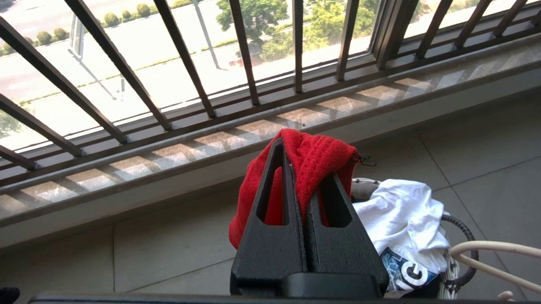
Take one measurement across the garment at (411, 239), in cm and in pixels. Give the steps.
Actual size ≈ 21.7 cm
Endpoints: (388, 179), (428, 281)
Apparent size = sqrt((428 - 388)^2 + (281 - 179)^2) = 110 px
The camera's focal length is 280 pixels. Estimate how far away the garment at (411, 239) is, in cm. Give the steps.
Depth = focal length * actual size / apparent size = 280 * 21.7 / 110 = 55.2 cm
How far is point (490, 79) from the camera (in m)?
0.870
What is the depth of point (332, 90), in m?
0.817
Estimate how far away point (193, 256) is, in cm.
92.9
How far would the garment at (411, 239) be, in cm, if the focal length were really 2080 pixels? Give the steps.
Depth = focal length * actual size / apparent size = 2080 * 21.7 / 110 = 410.3 cm
